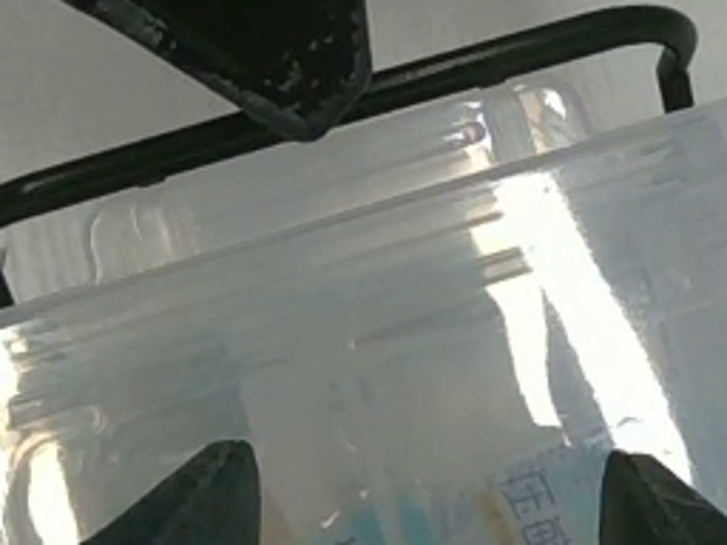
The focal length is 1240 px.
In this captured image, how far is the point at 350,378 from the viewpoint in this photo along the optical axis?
15.3 cm

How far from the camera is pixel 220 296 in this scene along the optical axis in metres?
0.151

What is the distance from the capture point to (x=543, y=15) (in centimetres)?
29.0

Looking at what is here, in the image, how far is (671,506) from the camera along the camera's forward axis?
0.118 meters

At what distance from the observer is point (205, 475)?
13.2cm

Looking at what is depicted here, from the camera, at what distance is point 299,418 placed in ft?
0.502

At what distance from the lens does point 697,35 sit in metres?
0.287

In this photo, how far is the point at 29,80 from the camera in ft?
0.958

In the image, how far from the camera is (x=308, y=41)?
5.48 inches
